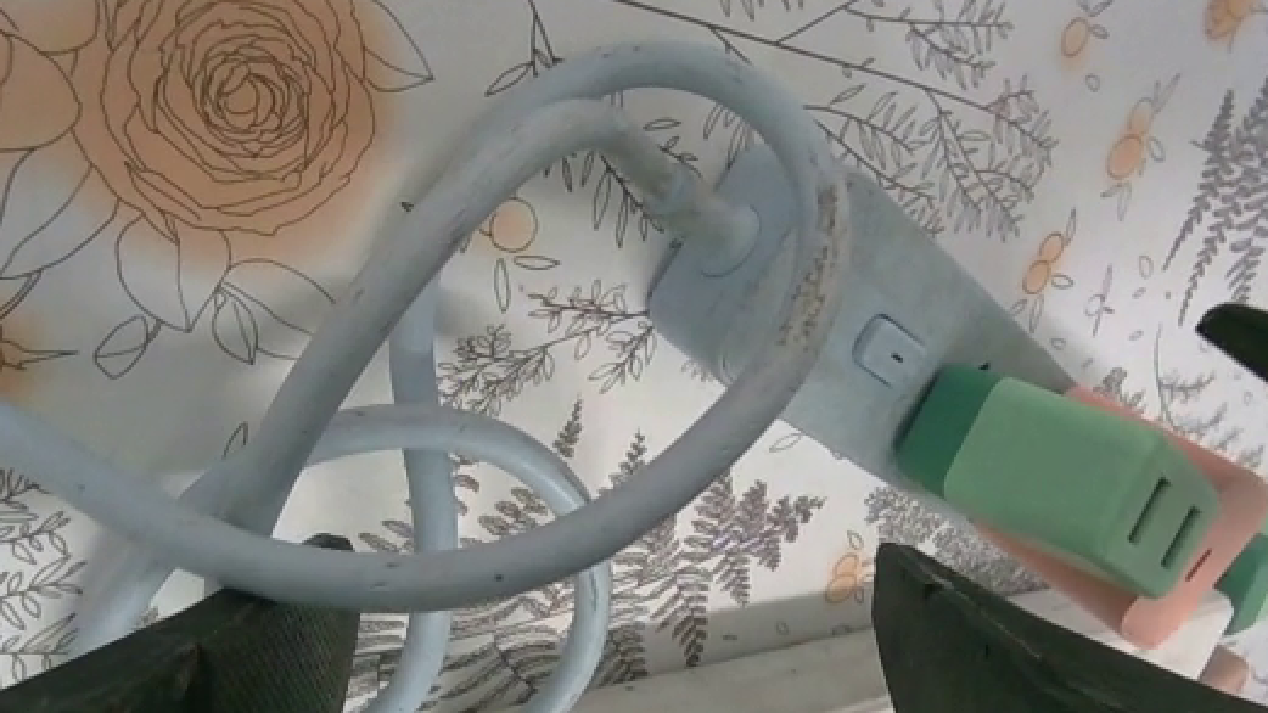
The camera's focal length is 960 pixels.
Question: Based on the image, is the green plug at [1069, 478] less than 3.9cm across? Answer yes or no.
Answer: yes

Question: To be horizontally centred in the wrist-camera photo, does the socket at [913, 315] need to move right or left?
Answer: left

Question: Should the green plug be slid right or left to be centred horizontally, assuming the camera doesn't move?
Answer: left

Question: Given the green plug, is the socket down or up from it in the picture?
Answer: up

